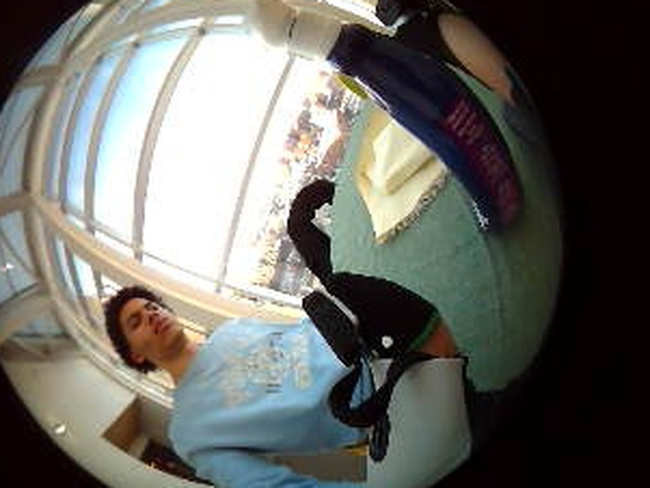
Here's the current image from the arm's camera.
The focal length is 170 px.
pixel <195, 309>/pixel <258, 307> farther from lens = Pixel <258, 307>
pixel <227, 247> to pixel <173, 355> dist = 58 in
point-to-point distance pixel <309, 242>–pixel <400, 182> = 25 in
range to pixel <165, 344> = 11 in
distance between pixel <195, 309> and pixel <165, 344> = 48 in
